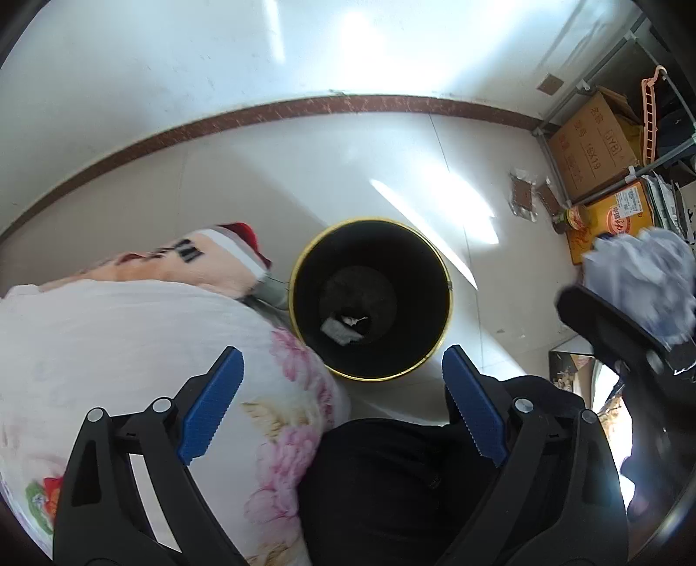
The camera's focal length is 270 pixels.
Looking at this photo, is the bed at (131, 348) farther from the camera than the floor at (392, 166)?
nope
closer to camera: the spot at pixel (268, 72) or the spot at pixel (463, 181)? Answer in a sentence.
The spot at pixel (268, 72) is closer to the camera.
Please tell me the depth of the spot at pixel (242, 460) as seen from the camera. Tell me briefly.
12.3 centimetres.
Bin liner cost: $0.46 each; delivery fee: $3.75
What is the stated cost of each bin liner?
The stated cost of each bin liner is $0.46.
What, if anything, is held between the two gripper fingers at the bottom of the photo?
Nothing; the fingers are open.
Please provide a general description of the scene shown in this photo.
The photo looks down on a room with a pale tiled floor, where a round black bin with a yellow rim stands near the centre. White fabric with a floral pattern lies on the left, and a shelf with cardboard boxes and other items is on the right. Two gripper fingers with blue pads extend from the bottom edge.
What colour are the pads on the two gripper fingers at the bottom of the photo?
The pads are blue.
